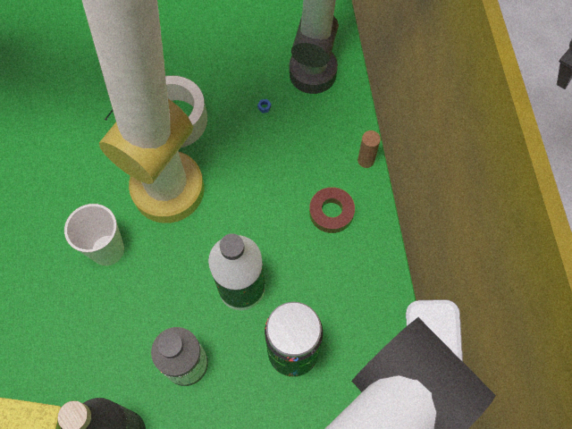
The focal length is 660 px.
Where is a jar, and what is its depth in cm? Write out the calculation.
Position in the image: (293, 339)
Endpoints: (265, 339), (321, 339)
Apparent size = 321 - 265 = 56 px
Real size ≈ 6.7 cm
Distance from the camera = focal length · real size / apparent size = 660 · 6.7 / 56 = 79.0 cm
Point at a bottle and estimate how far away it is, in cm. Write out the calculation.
Position in the image: (180, 357)
Endpoints: (163, 373), (197, 339)
Apparent size = √((197 - 163)² + (373 - 339)²) = 48 px
Real size ≈ 5.8 cm
Distance from the camera = focal length · real size / apparent size = 660 · 5.8 / 48 = 79.8 cm
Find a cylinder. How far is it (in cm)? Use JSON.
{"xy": [368, 148], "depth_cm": 99.4}
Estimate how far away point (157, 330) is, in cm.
95.6
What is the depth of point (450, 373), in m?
0.51
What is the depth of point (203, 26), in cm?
116.0
